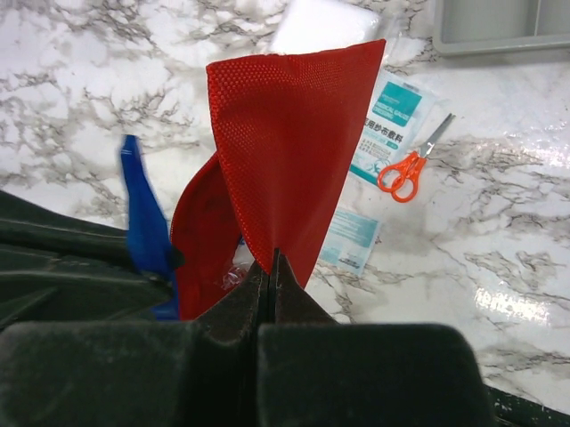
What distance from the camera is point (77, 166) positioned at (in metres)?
0.51

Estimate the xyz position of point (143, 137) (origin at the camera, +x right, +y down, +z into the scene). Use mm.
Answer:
(-189, -103, 458)

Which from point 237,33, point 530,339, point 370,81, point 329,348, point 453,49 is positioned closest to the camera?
point 329,348

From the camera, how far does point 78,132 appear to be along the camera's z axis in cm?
50.5

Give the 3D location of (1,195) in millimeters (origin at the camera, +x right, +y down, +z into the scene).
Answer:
(-100, -7, 121)

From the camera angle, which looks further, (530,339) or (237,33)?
(237,33)

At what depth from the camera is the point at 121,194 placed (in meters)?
0.48

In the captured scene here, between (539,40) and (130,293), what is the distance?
0.32m

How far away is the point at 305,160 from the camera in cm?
13.6

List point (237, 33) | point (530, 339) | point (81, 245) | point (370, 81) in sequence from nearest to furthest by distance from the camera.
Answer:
point (81, 245), point (370, 81), point (530, 339), point (237, 33)

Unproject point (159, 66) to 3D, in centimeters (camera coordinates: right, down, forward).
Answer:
(-16.1, -18.9, 43.9)

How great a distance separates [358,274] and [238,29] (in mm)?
302

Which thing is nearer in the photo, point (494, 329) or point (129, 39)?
point (494, 329)

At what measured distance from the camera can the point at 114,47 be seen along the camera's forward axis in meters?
0.47

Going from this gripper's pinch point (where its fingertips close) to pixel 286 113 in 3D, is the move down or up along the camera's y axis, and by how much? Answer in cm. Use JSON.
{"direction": "up", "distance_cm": 5.4}

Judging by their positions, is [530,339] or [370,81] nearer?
[370,81]

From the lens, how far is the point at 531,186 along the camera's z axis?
0.30 meters

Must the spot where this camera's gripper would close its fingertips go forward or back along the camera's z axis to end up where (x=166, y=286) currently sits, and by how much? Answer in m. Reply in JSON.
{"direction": "back", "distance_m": 0.027}

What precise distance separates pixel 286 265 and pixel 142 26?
0.45m

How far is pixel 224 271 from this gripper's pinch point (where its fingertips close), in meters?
0.07

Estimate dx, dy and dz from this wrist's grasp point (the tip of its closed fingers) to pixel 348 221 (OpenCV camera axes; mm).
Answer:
(69, -13, 210)

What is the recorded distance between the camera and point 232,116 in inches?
3.90

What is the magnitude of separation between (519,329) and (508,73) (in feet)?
0.74

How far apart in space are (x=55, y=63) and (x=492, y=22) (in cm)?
56.7

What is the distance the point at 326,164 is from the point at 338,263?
23.2 cm

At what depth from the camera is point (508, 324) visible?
12.24 inches

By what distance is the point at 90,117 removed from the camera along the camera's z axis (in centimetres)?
49.4
